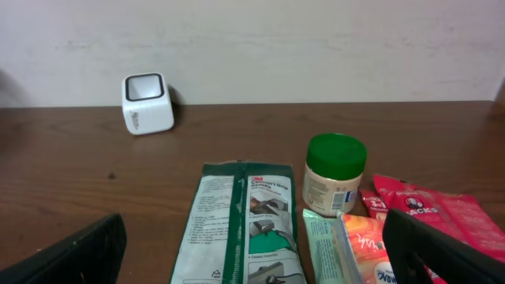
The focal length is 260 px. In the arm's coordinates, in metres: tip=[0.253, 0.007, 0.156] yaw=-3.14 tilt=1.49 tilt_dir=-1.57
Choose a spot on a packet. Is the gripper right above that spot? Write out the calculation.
Packet: pixel (451, 212)
Where the gripper would land: below the picture
Error right in the picture: about 0.208 m
Error up in the picture: about 0.134 m
Picture right, in the arm's axes = (cos(yaw), sin(yaw)) = (cos(-3.14), sin(-3.14)) = (-1.000, -0.002)
Picture up, in the arm's axes = (-sin(yaw), cos(yaw)) = (0.002, -1.000)
Move = error right * picture right + error up * picture up = 0.208 * (-1.000, -0.002) + 0.134 * (0.002, -1.000) = (-0.208, -0.134) m
Target = tip + move = (0.253, 0.007) + (-0.208, -0.134) = (0.045, -0.127) m
Distance to move = sqrt((-0.208)^2 + (-0.134)^2) = 0.247 m
Lined up (within 0.02 m)? 0.247 >= 0.02, so no
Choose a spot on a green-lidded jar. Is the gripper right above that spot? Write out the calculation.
Green-lidded jar: pixel (335, 161)
Where the gripper would land: below the picture
Error right in the picture: about 0.088 m
Error up in the picture: about 0.165 m
Picture right, in the arm's axes = (cos(yaw), sin(yaw)) = (cos(-3.14), sin(-3.14)) = (-1.000, -0.002)
Picture up, in the arm's axes = (-sin(yaw), cos(yaw)) = (0.002, -1.000)
Move = error right * picture right + error up * picture up = 0.088 * (-1.000, -0.002) + 0.165 * (0.002, -1.000) = (-0.088, -0.165) m
Target = tip + move = (0.253, 0.007) + (-0.088, -0.165) = (0.165, -0.158) m
Distance to move = sqrt((-0.088)^2 + (-0.165)^2) = 0.187 m
Lined up (within 0.02 m)? 0.187 >= 0.02, so no
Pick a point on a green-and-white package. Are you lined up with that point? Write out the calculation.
Green-and-white package: pixel (237, 251)
Where the gripper would land: below the picture
Error right in the picture: about -0.020 m
Error up in the picture: about 0.106 m
Picture right, in the arm's axes = (cos(yaw), sin(yaw)) = (cos(-3.14), sin(-3.14)) = (-1.000, -0.002)
Picture up, in the arm's axes = (-sin(yaw), cos(yaw)) = (0.002, -1.000)
Move = error right * picture right + error up * picture up = -0.020 * (-1.000, -0.002) + 0.106 * (0.002, -1.000) = (0.020, -0.106) m
Target = tip + move = (0.253, 0.007) + (0.020, -0.106) = (0.273, -0.099) m
Distance to move = sqrt(0.020^2 + (-0.106)^2) = 0.108 m
Lined up (within 0.02 m)? 0.108 >= 0.02, so no
